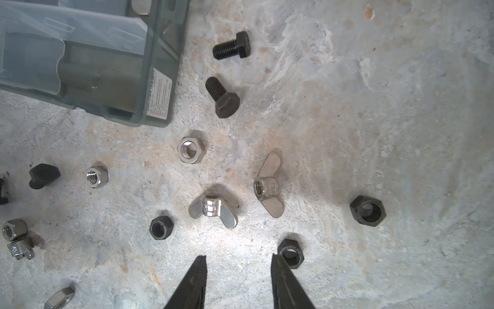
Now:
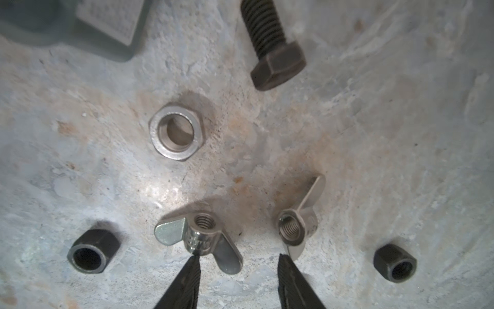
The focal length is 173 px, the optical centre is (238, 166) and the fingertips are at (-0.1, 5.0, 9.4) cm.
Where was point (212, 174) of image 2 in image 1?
[213, 170]
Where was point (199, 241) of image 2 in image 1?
[209, 206]
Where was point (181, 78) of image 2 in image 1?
[189, 125]
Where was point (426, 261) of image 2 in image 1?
[411, 208]
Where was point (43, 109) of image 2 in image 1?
[139, 158]
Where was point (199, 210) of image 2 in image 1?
[210, 193]
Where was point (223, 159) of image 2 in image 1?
[217, 160]
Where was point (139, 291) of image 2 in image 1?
[186, 258]
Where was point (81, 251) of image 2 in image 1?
[155, 226]
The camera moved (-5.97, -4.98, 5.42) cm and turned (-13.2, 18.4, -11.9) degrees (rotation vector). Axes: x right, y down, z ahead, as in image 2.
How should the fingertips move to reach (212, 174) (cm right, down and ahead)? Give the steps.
Same point in image 1: (213, 170)
Lens distortion: small
Corrected for the turn = (213, 170) rotated by (13.2, -18.4, 11.9) degrees = (154, 115)
Disparity in y = 115 - 174 = -59 px
Pixels from centre = 115 - 166 = -51 px
Depth = (focal length * move down - pixels from centre * move ahead) / disparity = (173 * (-4.98) - (-51) * 5.42) / (-59) = (-861.54 - (-276.42)) / (-59) = -585.12 / (-59) = 9.9 cm
Right of the camera = (x - centre x) * depth / focal length = (212 - 238) * 9.9 / 173 = -1.5 cm
Down from the camera = (y - centre y) * depth / focal length = (174 - 166) * 9.9 / 173 = 0.5 cm
Offset = (right, down, depth) - fingertips = (-1.5, 0.5, 9.9) - (-0.1, 5.0, 9.4) = (-1.4, -4.5, 0.5) cm
Between the fingers? no
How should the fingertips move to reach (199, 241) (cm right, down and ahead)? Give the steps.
Same point in image 1: (209, 206)
Lens distortion: small
Corrected for the turn = (209, 206) rotated by (13.2, -18.4, 11.9) degrees = (144, 154)
Disparity in y = 154 - 241 = -87 px
Pixels from centre = 154 - 166 = -12 px
Depth = (focal length * move down - pixels from centre * move ahead) / disparity = (173 * (-4.98) - (-12) * 5.42) / (-87) = (-861.54 - (-65.04)) / (-87) = -796.5 / (-87) = 9.2 cm
Right of the camera ~ -2.0 cm
Down from the camera ~ 3.7 cm
Offset = (right, down, depth) - fingertips = (-2.0, 3.7, 9.2) - (-0.1, 5.0, 9.4) = (-1.9, -1.3, -0.2) cm
Between the fingers? maybe
